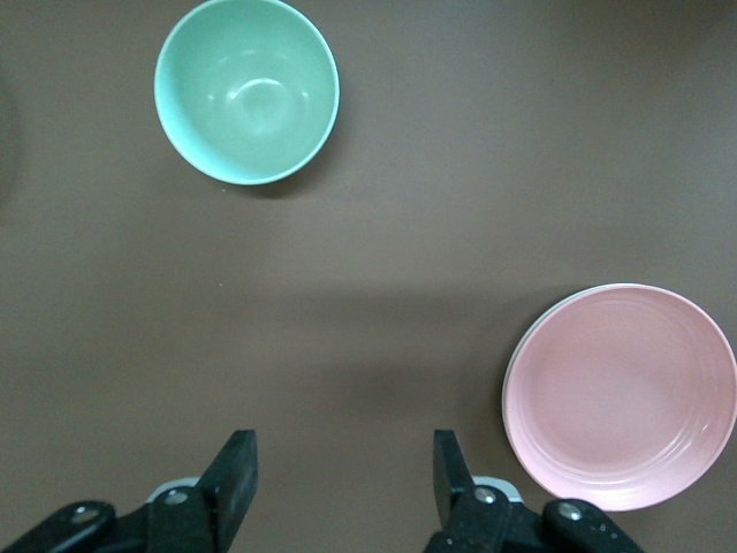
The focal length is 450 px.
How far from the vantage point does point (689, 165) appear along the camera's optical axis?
1.235 feet

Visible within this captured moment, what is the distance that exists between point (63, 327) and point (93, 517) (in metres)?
0.368

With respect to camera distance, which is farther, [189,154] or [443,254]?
[443,254]

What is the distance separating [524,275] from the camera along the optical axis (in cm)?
38.9

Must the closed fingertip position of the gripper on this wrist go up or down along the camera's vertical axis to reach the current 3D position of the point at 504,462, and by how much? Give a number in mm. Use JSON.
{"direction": "down", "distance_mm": 105}

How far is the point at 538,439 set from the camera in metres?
0.396

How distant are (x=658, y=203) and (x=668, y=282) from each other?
7.0cm

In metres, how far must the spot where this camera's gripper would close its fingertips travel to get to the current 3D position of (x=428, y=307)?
0.241

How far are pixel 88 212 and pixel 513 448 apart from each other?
43.5cm

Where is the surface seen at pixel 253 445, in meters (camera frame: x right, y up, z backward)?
(-0.043, -0.059, -0.160)

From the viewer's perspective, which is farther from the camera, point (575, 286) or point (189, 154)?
point (575, 286)

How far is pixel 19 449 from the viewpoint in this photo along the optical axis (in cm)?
41.5

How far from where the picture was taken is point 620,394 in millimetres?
397

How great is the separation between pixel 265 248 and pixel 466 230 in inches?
6.91

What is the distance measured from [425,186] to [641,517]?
1.213 feet

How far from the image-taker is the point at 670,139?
37.4 cm

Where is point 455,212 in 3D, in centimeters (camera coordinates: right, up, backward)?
(7.2, 5.9, -38.3)

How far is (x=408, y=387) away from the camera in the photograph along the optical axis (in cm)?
40.3

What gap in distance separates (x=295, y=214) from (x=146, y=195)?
13.1 centimetres

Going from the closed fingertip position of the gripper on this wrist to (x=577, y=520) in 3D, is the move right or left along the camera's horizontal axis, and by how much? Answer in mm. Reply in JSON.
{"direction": "right", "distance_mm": 57}

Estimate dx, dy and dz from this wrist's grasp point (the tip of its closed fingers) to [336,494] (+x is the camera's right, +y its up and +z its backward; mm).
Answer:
(-23, -137, -252)

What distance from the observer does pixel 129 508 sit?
0.421m

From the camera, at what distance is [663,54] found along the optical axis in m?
0.366

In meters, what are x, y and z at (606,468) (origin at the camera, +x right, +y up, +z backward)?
(0.213, -0.170, -0.403)
